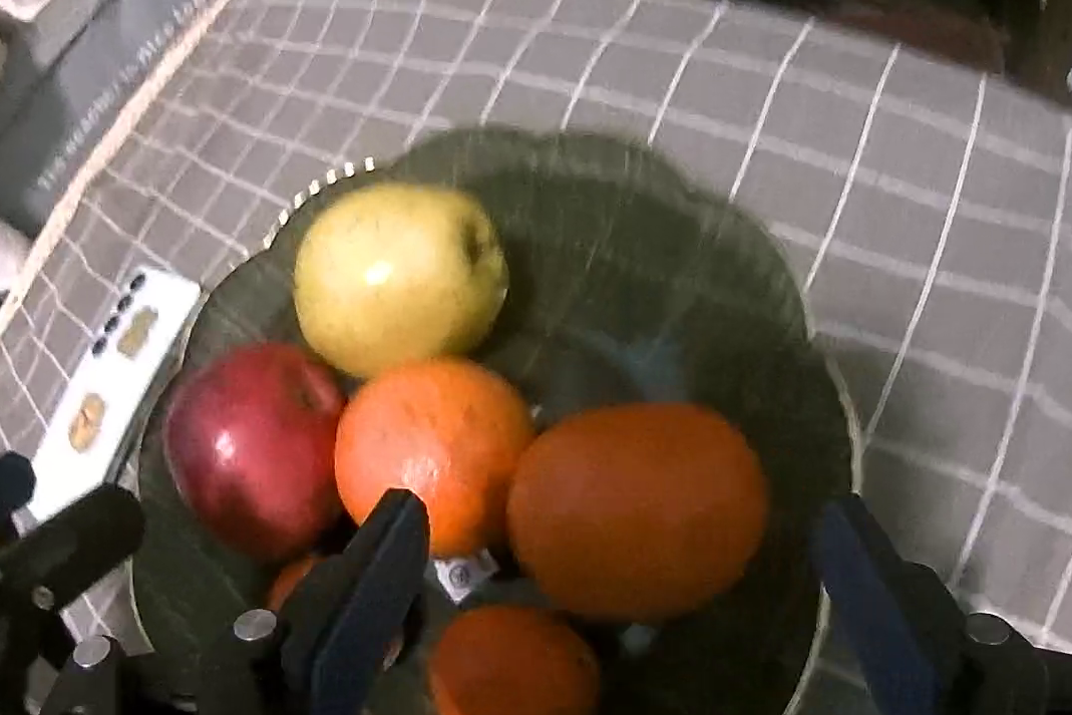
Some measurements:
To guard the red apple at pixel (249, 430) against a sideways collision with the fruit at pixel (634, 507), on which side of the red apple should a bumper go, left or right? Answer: right
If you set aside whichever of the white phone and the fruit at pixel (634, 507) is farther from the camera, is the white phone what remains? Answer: no
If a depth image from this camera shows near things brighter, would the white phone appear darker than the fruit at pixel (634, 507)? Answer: yes
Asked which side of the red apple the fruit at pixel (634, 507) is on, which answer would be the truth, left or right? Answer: right
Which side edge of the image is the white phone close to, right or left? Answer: left
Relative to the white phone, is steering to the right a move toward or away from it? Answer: away from
